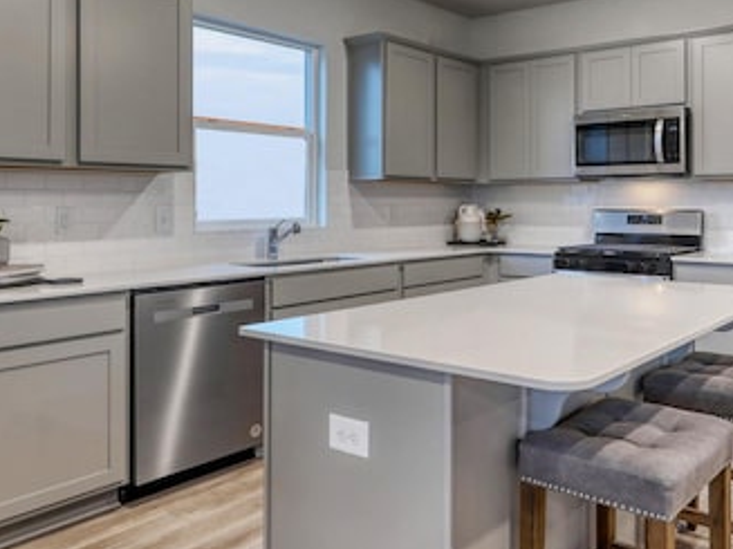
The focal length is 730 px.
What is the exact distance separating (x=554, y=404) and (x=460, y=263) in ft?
9.34

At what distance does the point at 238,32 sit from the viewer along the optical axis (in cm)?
415

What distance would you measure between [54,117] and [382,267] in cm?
183

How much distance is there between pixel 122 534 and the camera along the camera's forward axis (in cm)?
295

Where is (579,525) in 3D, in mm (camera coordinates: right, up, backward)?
(625, -725, -2132)

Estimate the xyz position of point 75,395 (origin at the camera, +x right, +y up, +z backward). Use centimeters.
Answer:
(-107, -44, -296)

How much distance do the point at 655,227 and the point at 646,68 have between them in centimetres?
106

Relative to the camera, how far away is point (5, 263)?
3098 millimetres

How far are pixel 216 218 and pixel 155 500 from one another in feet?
5.01

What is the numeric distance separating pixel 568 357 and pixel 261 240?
2.88 metres

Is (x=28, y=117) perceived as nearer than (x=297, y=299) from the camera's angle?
Yes

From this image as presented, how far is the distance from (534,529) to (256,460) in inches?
81.7

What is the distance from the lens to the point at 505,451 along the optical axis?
1815 mm

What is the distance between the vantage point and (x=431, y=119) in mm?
4940

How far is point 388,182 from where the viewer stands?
5007 millimetres

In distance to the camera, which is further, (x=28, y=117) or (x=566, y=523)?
(x=28, y=117)

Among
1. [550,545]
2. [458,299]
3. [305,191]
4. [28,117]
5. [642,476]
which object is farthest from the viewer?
[305,191]

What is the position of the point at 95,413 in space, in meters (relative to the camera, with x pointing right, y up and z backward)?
(-1.02, -0.52, -3.03)

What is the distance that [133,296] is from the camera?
10.2 feet

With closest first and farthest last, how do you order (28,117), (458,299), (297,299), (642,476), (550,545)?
(642,476)
(550,545)
(458,299)
(28,117)
(297,299)

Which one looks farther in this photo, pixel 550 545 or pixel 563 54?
pixel 563 54

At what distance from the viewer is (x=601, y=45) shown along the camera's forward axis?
15.1 ft

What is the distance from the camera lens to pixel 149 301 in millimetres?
3143
